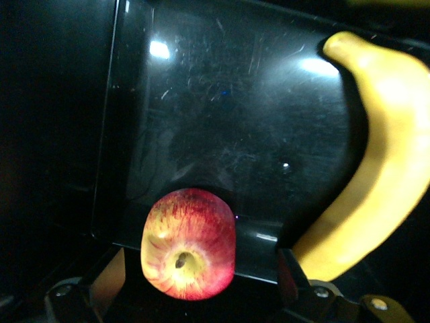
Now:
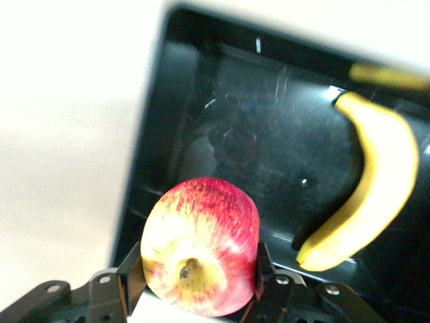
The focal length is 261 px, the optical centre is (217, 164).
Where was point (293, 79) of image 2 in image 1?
[260, 17]
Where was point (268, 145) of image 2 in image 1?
[232, 119]
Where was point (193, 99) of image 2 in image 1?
[120, 60]
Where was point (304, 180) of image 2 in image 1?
[285, 164]
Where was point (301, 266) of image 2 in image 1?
hidden
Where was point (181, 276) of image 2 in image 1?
moved
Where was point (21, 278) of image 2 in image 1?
out of view
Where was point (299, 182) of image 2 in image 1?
[279, 166]
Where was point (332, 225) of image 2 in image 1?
[327, 223]
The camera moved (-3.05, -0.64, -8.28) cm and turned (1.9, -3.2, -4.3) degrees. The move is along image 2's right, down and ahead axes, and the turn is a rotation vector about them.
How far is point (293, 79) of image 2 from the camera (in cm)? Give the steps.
Same point in image 1: (260, 17)
Lens distortion: small
With the camera's turn undone = (260, 17) rotated by (-1.9, 3.2, 4.3) degrees = (285, 31)
Disparity in y = 31 - 79 = -48 px
Pixels from centre = 31 - 164 = -133 px
Depth = (focal length * move down - pixels from centre * move ahead) / disparity = (261 * (-0.64) - (-133) * (-8.28)) / (-48) = (-167.04 - 1101.24) / (-48) = -1268.28 / (-48) = 26.4 cm
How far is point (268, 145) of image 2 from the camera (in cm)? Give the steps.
Same point in image 1: (232, 119)
Lens distortion: small
With the camera's turn undone = (232, 119) rotated by (-1.9, 3.2, 4.3) degrees = (250, 129)
Disparity in x = 250 - 268 = -18 px
Pixels from centre = 250 - 217 = 33 px
Depth = (focal length * move right - pixels from centre * move ahead) / disparity = (261 * (-3.05) - 33 * (-8.28)) / (-18) = (-796.05 - (-273.24)) / (-18) = -522.81 / (-18) = 29.0 cm
